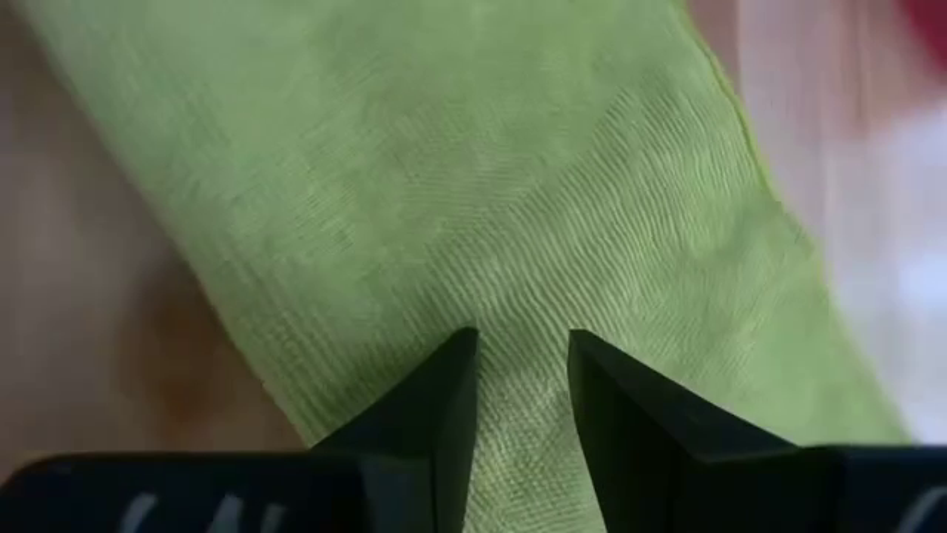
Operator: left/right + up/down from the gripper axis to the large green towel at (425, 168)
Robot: left 0.021 m and up 0.040 m
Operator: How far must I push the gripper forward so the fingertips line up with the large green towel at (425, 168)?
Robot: approx. 0.008 m
